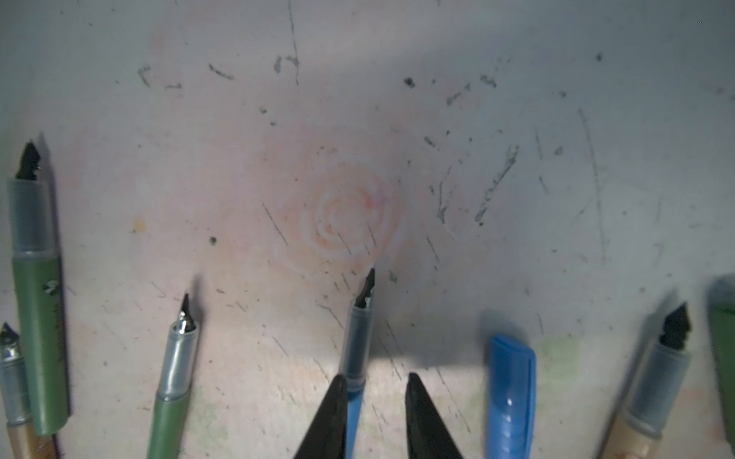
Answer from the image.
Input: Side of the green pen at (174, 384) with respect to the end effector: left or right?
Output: From the hand's current position, the green pen at (174, 384) is to the left.
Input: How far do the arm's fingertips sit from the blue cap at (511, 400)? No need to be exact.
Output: The separation between the fingertips and the blue cap at (511, 400) measures 5 cm.
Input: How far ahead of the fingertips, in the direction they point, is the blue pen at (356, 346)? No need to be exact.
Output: Projected onto the approach axis, the distance from the fingertips to the blue pen at (356, 346) comes to 1 cm.
